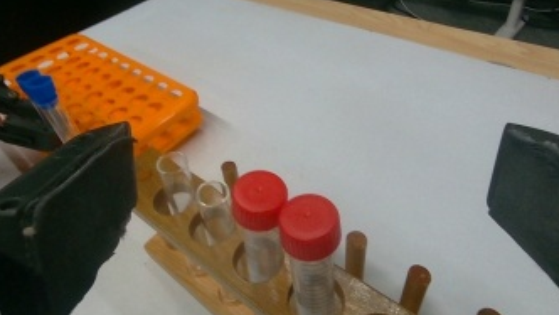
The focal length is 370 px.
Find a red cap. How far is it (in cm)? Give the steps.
Location: (310, 226)
Edge pixels: (310, 194), (310, 260)
Apparent span = 260 − 194 = 66 px
Actual span ≈ 2.1 cm
Distance from the camera = focal length × actual span / apparent span = 370 × 2.1 / 66 = 11.8 cm
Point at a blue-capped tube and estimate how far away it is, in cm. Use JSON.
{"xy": [34, 83], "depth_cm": 24.0}
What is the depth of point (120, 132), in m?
0.081
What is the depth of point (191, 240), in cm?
17.3
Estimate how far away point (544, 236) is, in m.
0.071
